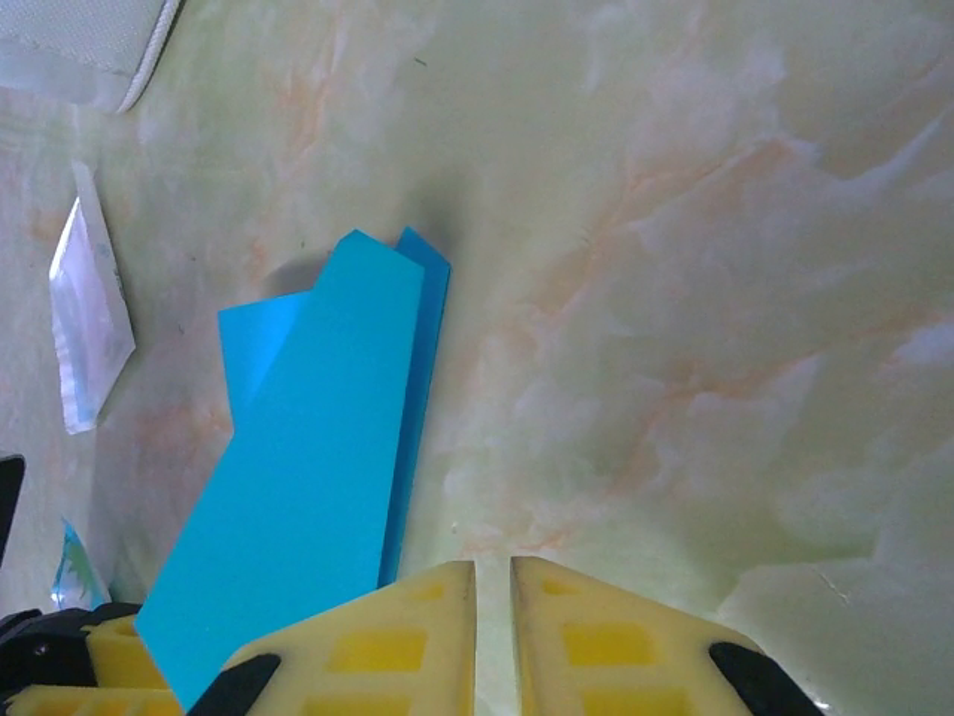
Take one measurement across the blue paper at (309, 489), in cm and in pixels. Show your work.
Actual size ~ 3.8 cm
Endpoints: (228, 447), (384, 529)
Apparent size = sqrt((384 - 228)**2 + (529 - 447)**2) = 176 px
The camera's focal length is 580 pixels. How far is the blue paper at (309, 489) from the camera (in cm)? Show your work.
Depth = focal length * actual size / apparent size = 580 * 3.8 / 176 = 12.5 cm
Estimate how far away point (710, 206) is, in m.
0.093
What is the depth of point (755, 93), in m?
0.088
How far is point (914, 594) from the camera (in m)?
0.078
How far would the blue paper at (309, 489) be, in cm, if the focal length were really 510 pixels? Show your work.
Depth = focal length * actual size / apparent size = 510 * 3.8 / 176 = 11.0 cm
